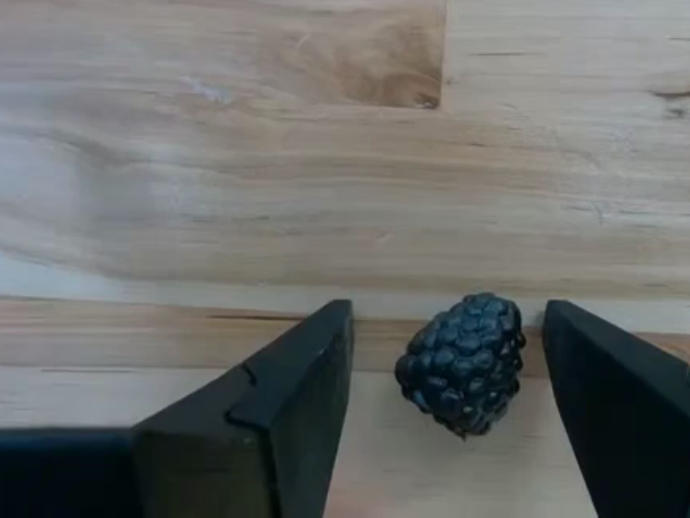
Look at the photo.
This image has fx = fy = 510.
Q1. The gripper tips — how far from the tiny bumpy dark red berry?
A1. 0.018 m.

